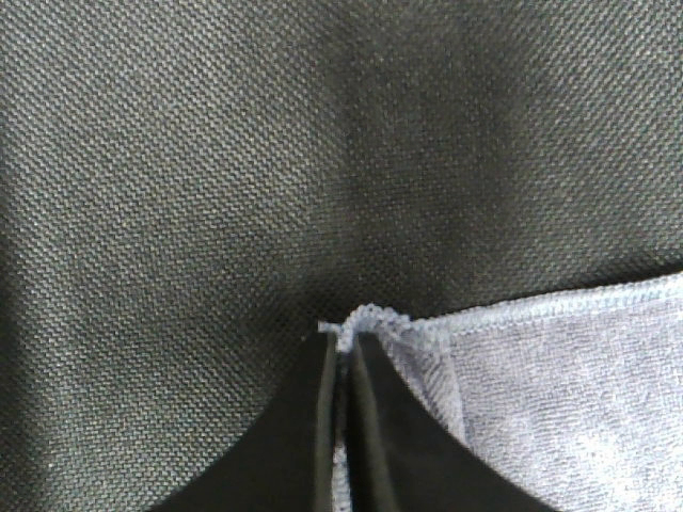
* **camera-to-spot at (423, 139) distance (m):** 0.139
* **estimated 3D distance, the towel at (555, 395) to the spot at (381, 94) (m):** 0.092
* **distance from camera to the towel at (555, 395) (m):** 0.140
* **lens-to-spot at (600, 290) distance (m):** 0.140
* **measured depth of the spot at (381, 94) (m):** 0.138
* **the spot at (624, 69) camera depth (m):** 0.138
